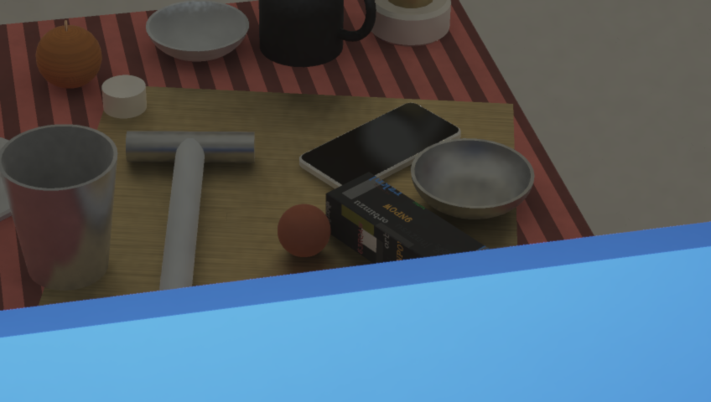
Give me the direct distance from the cup at (61, 216) to the surface at (564, 69). (Unit: metres) Just the number. Answer: 2.15
Tell which is farther away: the phone at (378, 146) or the cup at (61, 216). Answer: phone
what depth is the bowl at (197, 29) at
(Unit: metres) Just the number. Answer: 1.67
I'm checking: the surface at (106, 10) further than 2 m from the camera? Answer: Yep
